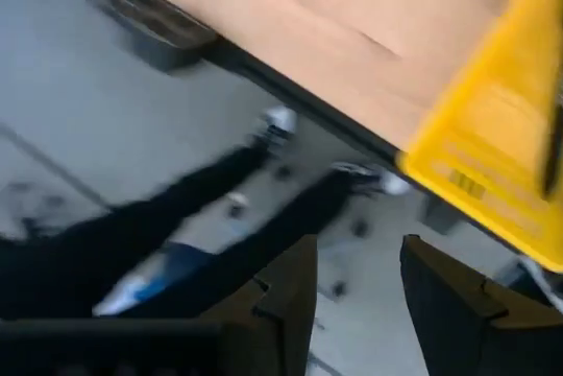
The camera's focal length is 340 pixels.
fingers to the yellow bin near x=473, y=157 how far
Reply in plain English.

The distance separating the yellow bin from the fingertips is 6.0 inches.

